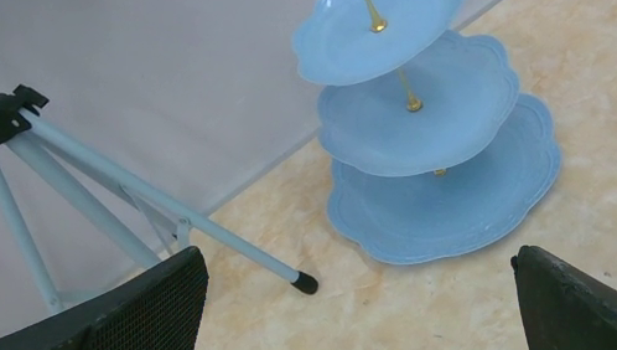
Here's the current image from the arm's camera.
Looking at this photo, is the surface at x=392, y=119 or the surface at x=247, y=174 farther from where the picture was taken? The surface at x=247, y=174
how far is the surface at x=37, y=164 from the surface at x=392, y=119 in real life 0.319 meters
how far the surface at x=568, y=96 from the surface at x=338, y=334 0.368 meters
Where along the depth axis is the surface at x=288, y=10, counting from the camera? 0.671 meters
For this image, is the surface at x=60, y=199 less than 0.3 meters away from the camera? No
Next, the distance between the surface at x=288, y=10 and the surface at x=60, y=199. 0.357 meters
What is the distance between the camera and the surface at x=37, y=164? 0.474 meters
